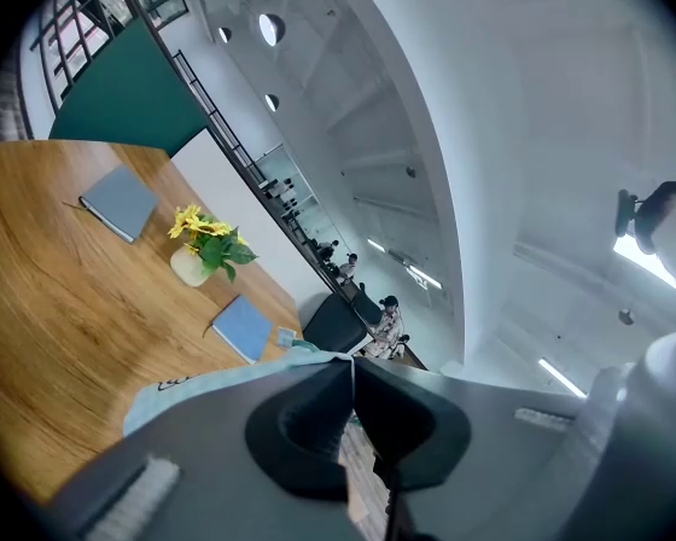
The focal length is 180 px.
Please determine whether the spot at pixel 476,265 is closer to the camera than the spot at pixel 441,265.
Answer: Yes.
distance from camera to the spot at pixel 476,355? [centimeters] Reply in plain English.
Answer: It's roughly 320 centimeters from the lens.
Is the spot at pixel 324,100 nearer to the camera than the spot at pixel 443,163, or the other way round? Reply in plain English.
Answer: The spot at pixel 443,163, I think.
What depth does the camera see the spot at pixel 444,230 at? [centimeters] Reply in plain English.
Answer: Looks like 158 centimeters.
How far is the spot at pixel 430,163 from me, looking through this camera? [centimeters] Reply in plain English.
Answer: Roughly 119 centimeters.
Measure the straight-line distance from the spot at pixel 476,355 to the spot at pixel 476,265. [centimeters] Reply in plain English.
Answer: Around 283 centimeters, point to point.
